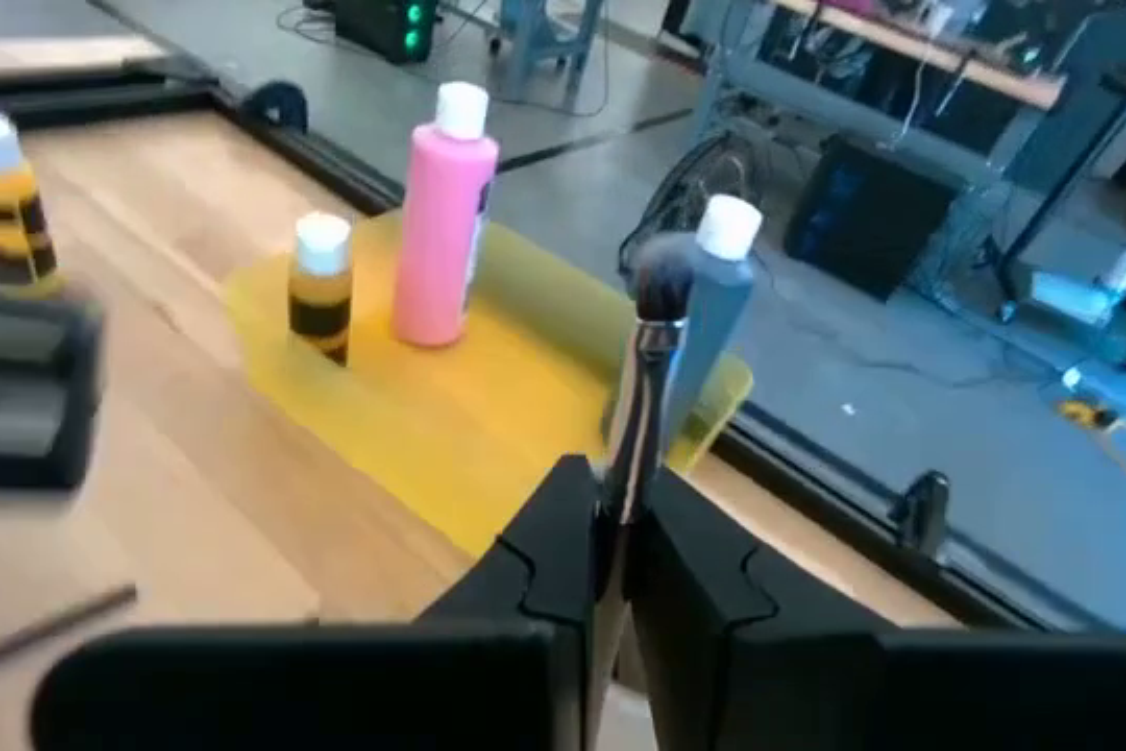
Input: Estimate the real-world distance between the translucent yellow tray located at (513, 420) and the pink bottle located at (445, 209). Reply in plain English.
Output: The distance is about 13 cm.
Input: What's the distance from my viewpoint to the pink bottle? Reply in plain English.
Output: About 39 cm from the camera.
Input: teleop here, will the pink bottle fit between the pads at 9 cm open? (Y/N)
Output: Y
Input: How long do you think the pink bottle is? Reply in plain English.
Output: Estimated 17 cm.
Input: Can you tell how far the translucent yellow tray is from the camera? Reply in plain English.
Output: Roughly 42 cm from the viewpoint.
